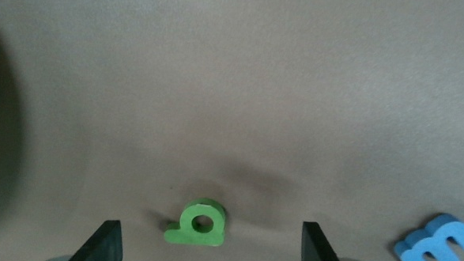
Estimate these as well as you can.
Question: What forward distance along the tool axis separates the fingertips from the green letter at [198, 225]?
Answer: Around 0.6 cm.

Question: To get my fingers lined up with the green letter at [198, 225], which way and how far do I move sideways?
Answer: Left by 0.8 cm.

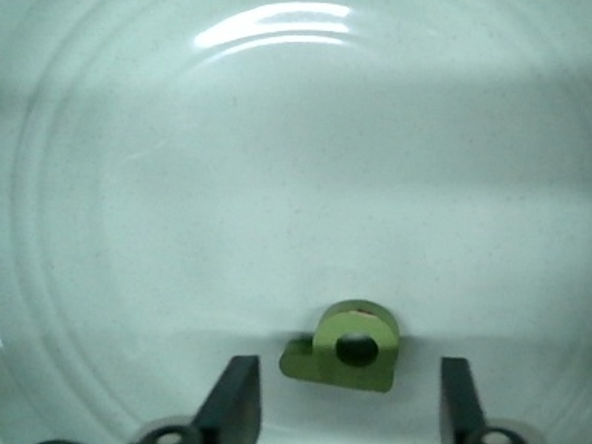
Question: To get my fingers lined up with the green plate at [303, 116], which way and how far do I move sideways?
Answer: Left by 1.1 cm.

